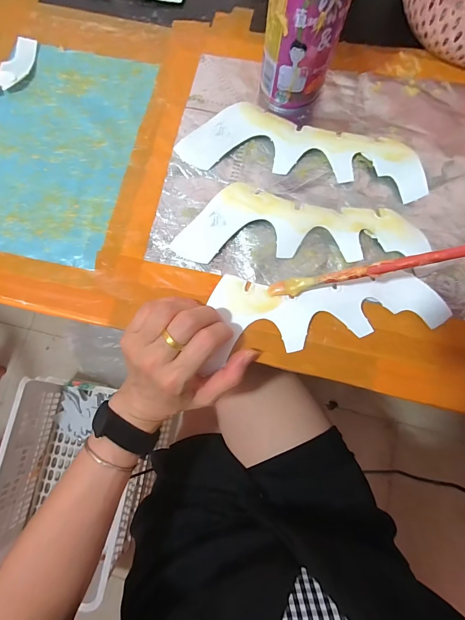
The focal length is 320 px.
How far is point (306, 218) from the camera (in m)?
0.28
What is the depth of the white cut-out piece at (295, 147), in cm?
30.6
